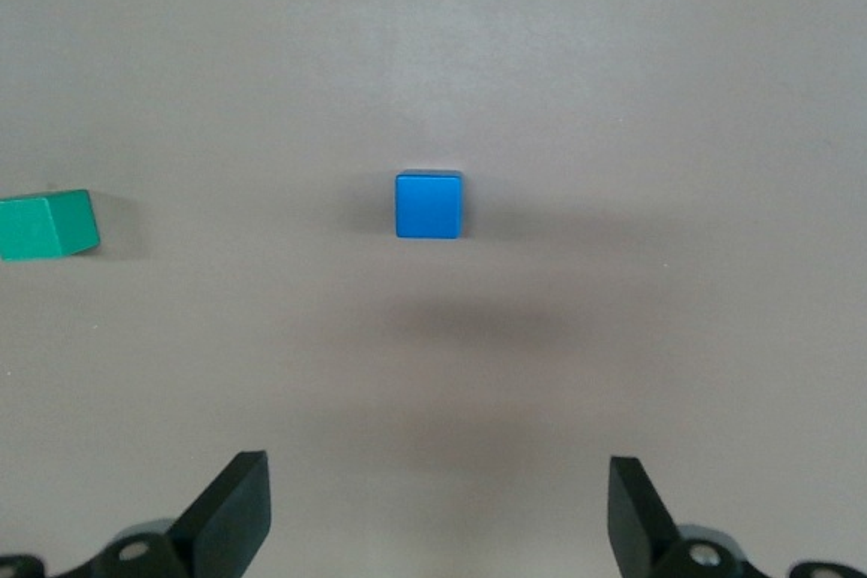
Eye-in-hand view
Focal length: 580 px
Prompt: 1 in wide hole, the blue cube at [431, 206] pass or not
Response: no

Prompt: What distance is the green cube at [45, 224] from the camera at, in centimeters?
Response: around 45.1 cm

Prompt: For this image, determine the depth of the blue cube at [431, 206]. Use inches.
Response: around 17.7 in

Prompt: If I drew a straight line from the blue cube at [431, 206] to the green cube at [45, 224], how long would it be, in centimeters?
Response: around 30.5 cm

